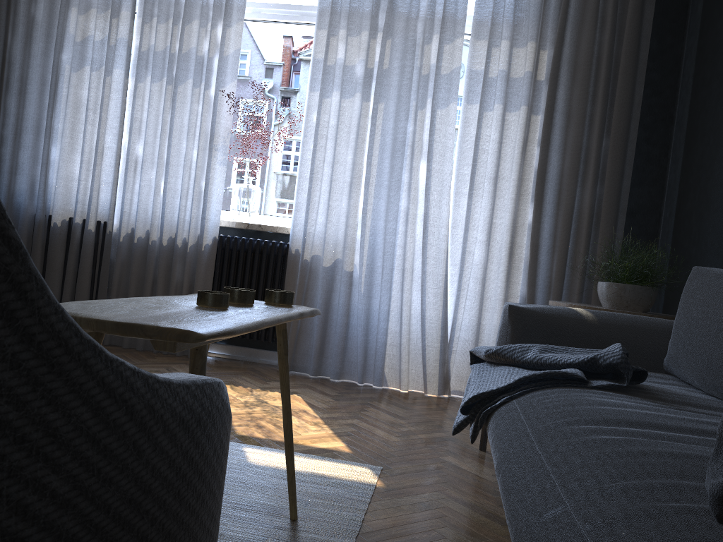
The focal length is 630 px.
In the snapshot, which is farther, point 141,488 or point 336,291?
point 336,291

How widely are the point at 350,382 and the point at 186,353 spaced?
1017 millimetres

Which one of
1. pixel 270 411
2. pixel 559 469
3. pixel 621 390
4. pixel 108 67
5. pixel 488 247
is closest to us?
pixel 559 469

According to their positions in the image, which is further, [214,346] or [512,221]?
[214,346]

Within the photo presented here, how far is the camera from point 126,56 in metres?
3.78

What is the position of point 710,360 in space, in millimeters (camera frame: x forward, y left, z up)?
(1662, -927, -211)

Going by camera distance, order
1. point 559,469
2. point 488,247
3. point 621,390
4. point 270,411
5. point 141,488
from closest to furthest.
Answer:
point 141,488 → point 559,469 → point 621,390 → point 270,411 → point 488,247

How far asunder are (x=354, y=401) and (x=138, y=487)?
2.74 meters

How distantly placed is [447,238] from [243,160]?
1476 millimetres

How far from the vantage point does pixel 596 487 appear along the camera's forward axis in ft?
2.96

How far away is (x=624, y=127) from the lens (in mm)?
3314

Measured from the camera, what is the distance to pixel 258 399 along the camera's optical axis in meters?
2.86

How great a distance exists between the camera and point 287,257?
12.0 feet

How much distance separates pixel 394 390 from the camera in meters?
3.45

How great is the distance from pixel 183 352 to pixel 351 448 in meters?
1.79

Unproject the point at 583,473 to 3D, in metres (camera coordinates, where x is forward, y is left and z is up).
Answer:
(0.98, -0.35, -0.30)

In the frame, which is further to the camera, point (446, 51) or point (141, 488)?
point (446, 51)

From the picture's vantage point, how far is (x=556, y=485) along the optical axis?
3.19ft

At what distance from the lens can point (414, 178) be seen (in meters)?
3.44

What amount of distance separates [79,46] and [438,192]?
7.72ft

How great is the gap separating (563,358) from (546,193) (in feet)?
5.90

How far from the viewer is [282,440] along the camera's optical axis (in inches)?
89.1

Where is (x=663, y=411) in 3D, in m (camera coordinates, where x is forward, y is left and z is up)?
(1.40, -0.67, -0.29)
